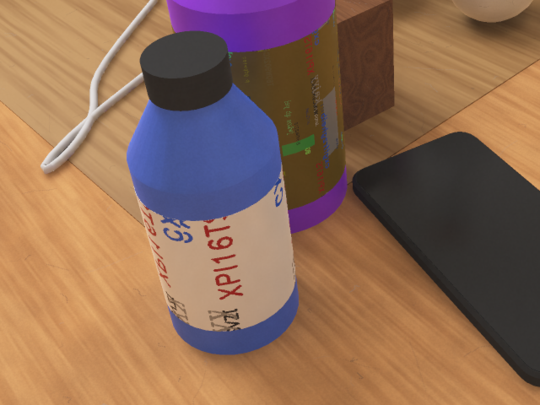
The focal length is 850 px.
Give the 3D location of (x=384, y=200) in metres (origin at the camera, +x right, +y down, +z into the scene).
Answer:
(0.054, -0.001, 0.399)

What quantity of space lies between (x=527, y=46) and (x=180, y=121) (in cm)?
28.3

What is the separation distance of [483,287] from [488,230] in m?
0.034

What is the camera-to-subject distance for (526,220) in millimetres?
378

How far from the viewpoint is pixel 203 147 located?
289 millimetres

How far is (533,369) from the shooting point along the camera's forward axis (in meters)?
0.319

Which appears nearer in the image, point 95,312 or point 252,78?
point 252,78

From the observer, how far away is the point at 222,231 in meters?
0.304

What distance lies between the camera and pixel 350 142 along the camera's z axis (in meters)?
0.447

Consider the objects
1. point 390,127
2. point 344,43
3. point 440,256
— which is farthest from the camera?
point 390,127

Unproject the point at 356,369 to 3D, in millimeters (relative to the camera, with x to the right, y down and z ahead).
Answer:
(34, 66, 338)

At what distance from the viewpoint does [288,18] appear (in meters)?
0.328

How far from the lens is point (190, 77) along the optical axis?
27.6 centimetres

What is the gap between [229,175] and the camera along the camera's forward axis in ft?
0.959

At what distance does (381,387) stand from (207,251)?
0.288 feet

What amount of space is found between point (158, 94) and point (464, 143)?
0.637 feet

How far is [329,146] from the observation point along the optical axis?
381 mm

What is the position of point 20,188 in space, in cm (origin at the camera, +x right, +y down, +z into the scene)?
(-13.2, -0.7, 44.9)

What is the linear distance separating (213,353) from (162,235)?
0.064m

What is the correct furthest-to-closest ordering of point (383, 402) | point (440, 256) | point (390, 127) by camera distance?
point (390, 127) > point (440, 256) > point (383, 402)

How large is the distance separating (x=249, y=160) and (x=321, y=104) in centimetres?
7.9

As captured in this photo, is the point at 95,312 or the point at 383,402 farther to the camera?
the point at 95,312

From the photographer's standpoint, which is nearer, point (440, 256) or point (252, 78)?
point (252, 78)
